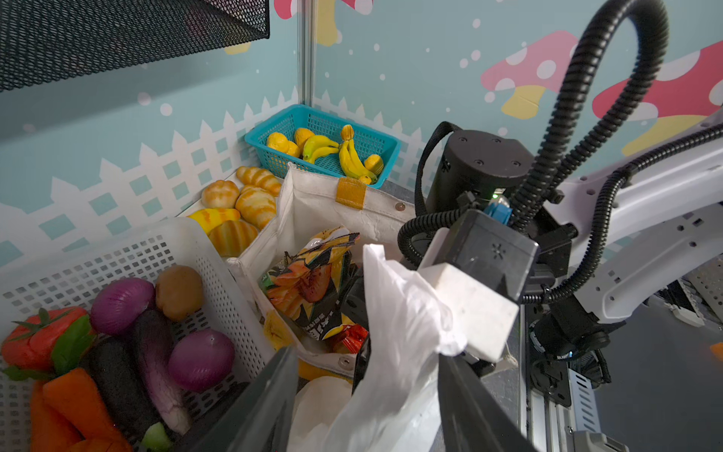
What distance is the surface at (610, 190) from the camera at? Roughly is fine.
20 cm

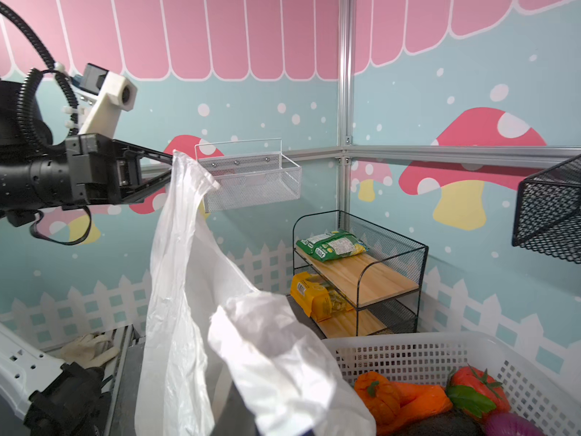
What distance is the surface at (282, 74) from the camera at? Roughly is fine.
71 cm

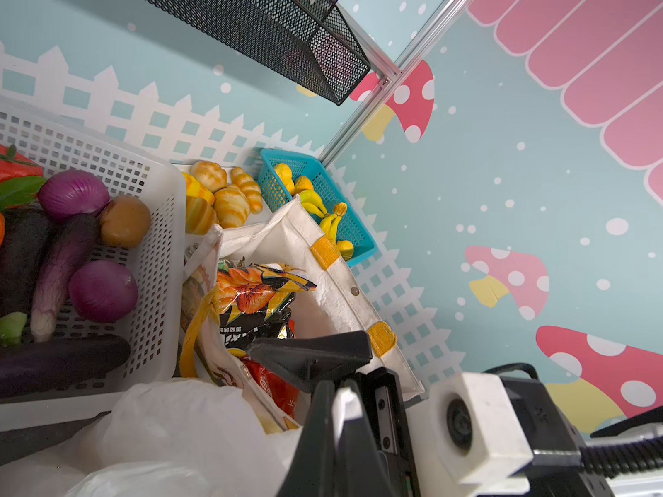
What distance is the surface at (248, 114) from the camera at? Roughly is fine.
63 cm

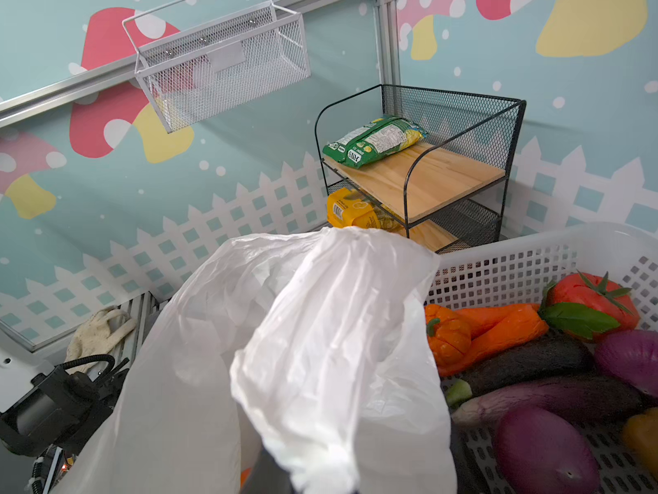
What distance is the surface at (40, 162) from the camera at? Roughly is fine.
45 cm

